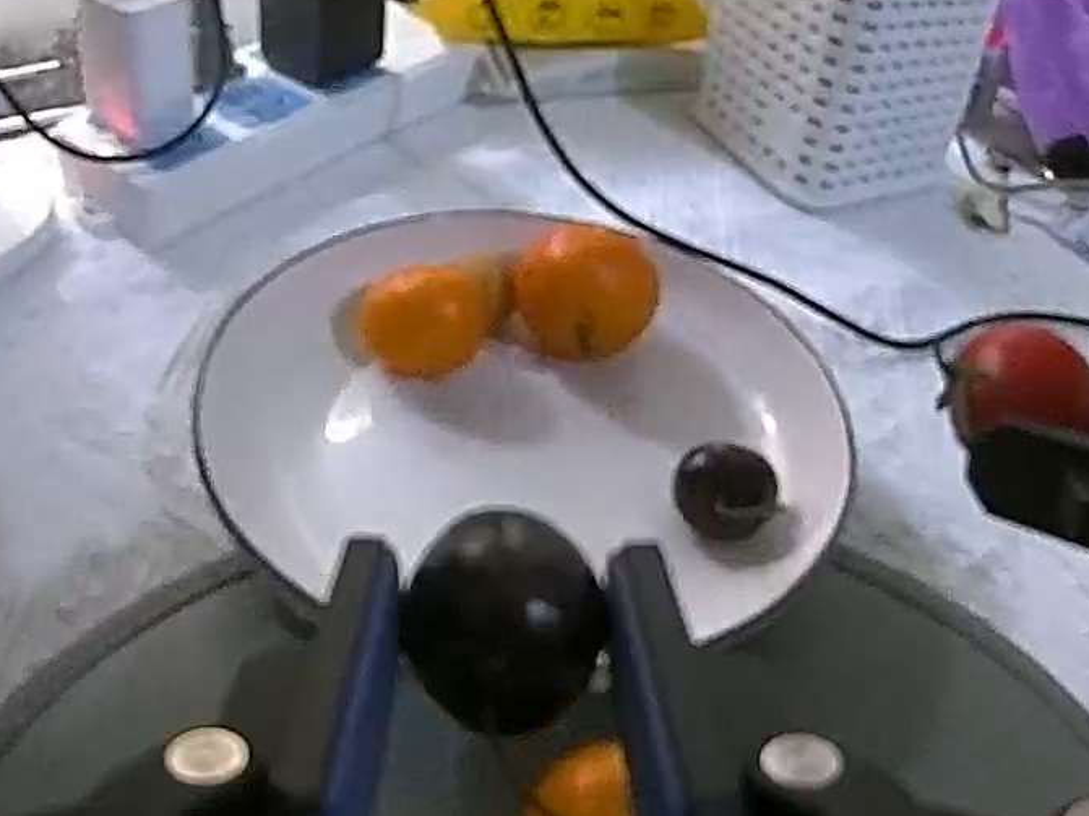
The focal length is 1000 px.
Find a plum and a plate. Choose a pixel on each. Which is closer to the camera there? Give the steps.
Plum: at (503, 643), depth ≈ 11.0 cm
Plate: at (341, 481), depth ≈ 26.6 cm
Compare the depths: 11.0 < 26.6
Closer to the camera: plum
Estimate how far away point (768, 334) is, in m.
0.299
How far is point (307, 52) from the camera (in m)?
0.384
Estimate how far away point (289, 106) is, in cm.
37.9
